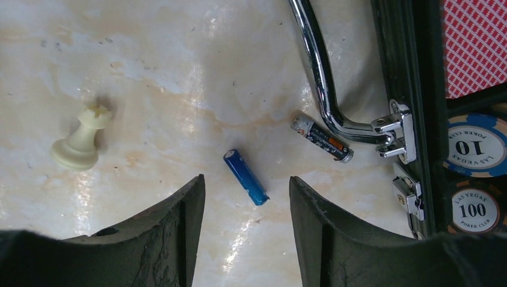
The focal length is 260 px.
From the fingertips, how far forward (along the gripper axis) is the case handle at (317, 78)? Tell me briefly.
Approx. 0.033 m.
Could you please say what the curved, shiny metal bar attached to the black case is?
It's the case's handle.
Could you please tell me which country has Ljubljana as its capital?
Slovenia
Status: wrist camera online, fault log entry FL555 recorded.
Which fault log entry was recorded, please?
FL555
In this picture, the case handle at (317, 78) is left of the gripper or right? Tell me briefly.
Going by the photo, right.
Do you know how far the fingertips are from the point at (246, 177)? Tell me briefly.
It's 0.016 m.
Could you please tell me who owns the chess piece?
The photo can't show that.
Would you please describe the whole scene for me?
A pale, worn surface holds a light-coloured chess pawn, a small dark blue stick-like object and a small battery-like cylinder. On the right is an open black case with a shiny metal handle, a red patterned area and poker chips inside. Two dark gripper fingers reach in from the bottom edge.
